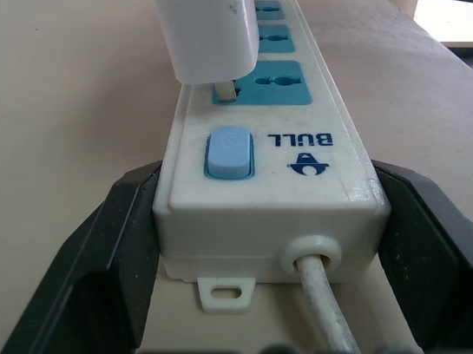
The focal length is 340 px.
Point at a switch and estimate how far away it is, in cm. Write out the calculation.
Pixel: (230, 154)
Endpoints: (206, 153), (252, 153)
Apparent span = 252 - 206 = 46 px
Real span ≈ 1.2 cm
Depth = focal length · real span / apparent span = 340 · 1.2 / 46 = 8.9 cm
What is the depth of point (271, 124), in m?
0.106
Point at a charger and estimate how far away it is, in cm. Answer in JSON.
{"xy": [204, 10], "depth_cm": 8.6}
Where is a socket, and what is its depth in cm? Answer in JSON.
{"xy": [273, 83], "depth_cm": 12.7}
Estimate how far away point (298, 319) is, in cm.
9.5
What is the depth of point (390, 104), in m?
0.180
